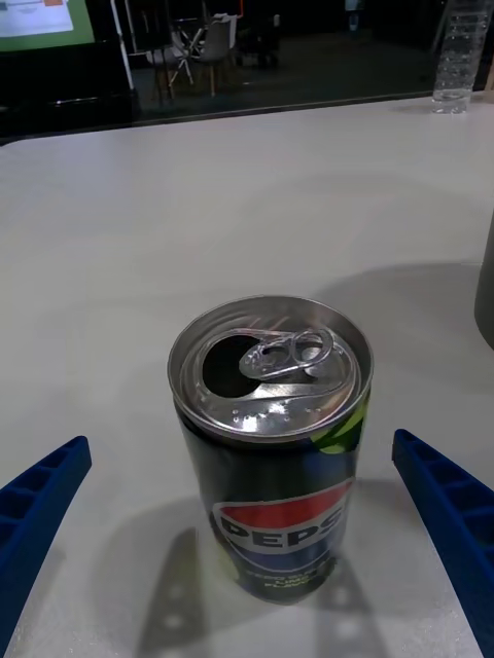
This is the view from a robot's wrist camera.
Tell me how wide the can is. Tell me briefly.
Approximately 4.7 cm.

